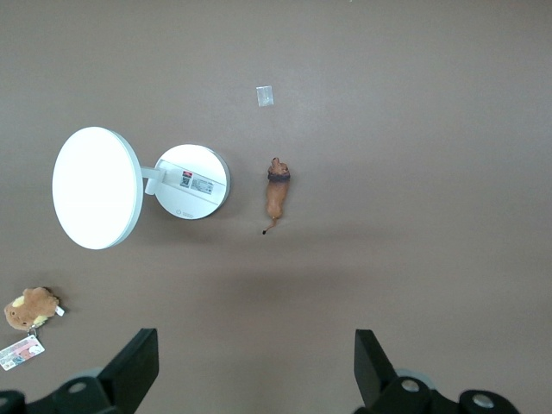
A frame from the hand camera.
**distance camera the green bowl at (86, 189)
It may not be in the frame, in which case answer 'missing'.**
missing

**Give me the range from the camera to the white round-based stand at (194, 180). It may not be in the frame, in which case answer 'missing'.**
It's about 52.8cm away.

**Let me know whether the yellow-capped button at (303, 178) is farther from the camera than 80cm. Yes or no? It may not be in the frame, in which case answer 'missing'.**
missing

